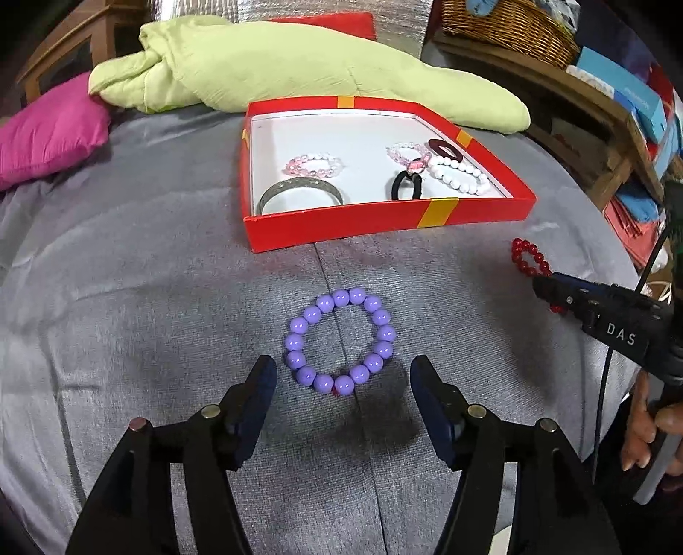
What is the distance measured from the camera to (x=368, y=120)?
306 millimetres

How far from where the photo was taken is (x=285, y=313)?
5.60 inches

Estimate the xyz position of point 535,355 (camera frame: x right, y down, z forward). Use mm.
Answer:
(132, 42, 138)

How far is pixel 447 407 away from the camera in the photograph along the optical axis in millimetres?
77

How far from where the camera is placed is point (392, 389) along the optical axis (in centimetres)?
12.5

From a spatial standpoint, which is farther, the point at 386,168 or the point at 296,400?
the point at 386,168

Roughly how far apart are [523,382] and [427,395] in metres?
0.093

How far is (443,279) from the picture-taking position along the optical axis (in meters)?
0.164

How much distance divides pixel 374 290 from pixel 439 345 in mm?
50

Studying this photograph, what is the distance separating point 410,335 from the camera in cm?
14.1

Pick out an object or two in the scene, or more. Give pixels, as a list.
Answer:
- purple beaded bracelet [340,340]

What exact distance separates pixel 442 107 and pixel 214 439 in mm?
514

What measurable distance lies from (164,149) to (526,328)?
471 mm

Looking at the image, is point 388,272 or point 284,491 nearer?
point 284,491

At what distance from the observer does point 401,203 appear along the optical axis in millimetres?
162

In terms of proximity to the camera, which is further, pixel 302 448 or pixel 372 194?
pixel 372 194

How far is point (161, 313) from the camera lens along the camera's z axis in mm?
133

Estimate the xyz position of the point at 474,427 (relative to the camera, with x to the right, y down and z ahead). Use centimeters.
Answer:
(4.2, 4.3, 6.8)
